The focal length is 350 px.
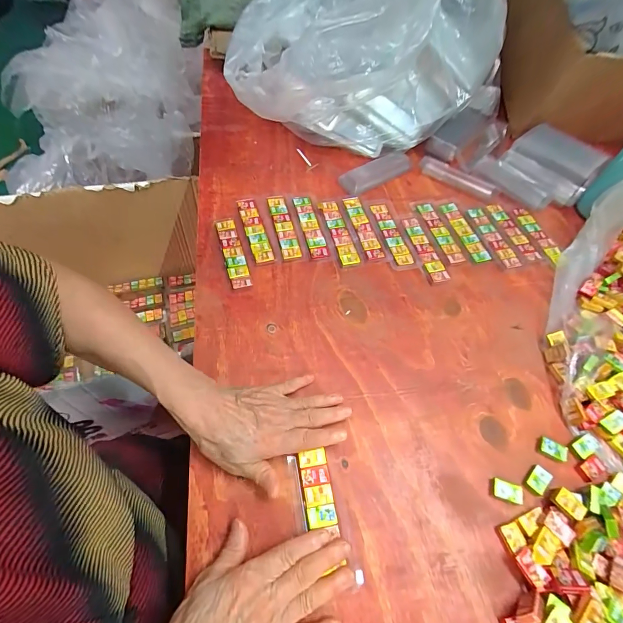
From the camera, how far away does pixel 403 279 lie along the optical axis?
0.467 m

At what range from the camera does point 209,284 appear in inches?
17.21

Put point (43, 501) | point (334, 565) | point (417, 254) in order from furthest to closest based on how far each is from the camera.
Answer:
point (417, 254) > point (334, 565) > point (43, 501)

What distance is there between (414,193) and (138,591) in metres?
0.602

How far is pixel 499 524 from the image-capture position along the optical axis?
327mm

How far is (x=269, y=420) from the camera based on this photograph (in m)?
0.330

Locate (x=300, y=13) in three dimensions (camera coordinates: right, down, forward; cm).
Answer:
(-1.6, -42.9, 49.7)

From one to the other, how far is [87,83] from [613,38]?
1.501m

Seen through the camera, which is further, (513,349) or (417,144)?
(417,144)

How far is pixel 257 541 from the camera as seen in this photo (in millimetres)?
301

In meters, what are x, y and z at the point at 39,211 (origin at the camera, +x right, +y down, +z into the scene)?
(-0.487, -0.179, 0.615)

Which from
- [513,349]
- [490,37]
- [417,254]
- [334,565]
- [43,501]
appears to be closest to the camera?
[43,501]

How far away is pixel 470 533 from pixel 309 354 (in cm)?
22.9

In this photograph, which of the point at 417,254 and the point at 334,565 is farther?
the point at 417,254

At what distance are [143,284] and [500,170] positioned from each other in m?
0.760

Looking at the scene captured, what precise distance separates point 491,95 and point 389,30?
1.137ft

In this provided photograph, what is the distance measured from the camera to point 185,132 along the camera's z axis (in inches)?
36.08

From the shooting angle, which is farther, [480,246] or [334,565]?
[480,246]

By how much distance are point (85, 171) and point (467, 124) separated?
91.2cm

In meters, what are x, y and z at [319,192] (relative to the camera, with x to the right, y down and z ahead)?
(0.012, -0.190, 0.555)

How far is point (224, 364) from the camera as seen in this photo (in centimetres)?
38.9

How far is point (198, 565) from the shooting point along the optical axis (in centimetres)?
29.2

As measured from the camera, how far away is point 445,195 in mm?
570
